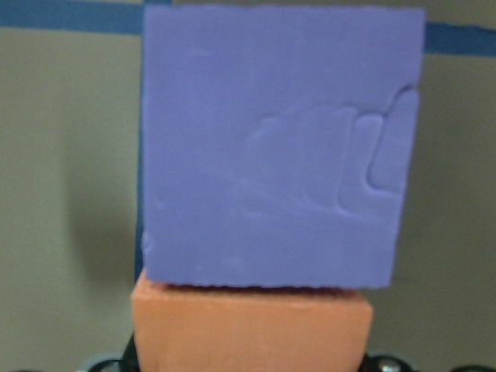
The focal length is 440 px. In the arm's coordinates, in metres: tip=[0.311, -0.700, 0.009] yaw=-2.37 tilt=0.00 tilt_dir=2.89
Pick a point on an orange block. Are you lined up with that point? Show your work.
Orange block: at (247, 366)
Spot straight below the gripper: (237, 327)
Error right in the picture: about 0.000 m
Error up in the picture: about 0.014 m, after correcting for the viewing angle (in raw pixels, the point is below the landing spot)
Picture right, in the arm's axes = (cos(yaw), sin(yaw)) = (cos(-2.37), sin(-2.37)) = (-0.717, -0.697)
Picture up, in the arm's axes = (-sin(yaw), cos(yaw)) = (0.697, -0.717)
Move = error right * picture right + error up * picture up = 0.000 * (-0.717, -0.697) + 0.014 * (0.697, -0.717) = (0.010, -0.010) m
Target = tip + move = (0.311, -0.700) + (0.010, -0.010) = (0.321, -0.710) m
Distance to move = sqrt(0.010^2 + (-0.010)^2) = 0.014 m
Lined up (within 0.02 m)? 0.014 < 0.02, so yes
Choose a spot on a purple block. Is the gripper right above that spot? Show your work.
Purple block: at (279, 111)
Spot straight below the gripper: (237, 327)
Error right in the picture: about 0.007 m
Error up in the picture: about 0.074 m
Picture right, in the arm's axes = (cos(yaw), sin(yaw)) = (cos(-2.37), sin(-2.37)) = (-0.717, -0.697)
Picture up, in the arm's axes = (-sin(yaw), cos(yaw)) = (0.697, -0.717)
Move = error right * picture right + error up * picture up = 0.007 * (-0.717, -0.697) + 0.074 * (0.697, -0.717) = (0.047, -0.058) m
Target = tip + move = (0.311, -0.700) + (0.047, -0.058) = (0.358, -0.758) m
Distance to move = sqrt(0.047^2 + (-0.058)^2) = 0.075 m
Lined up (within 0.02 m)? 0.075 >= 0.02, so no
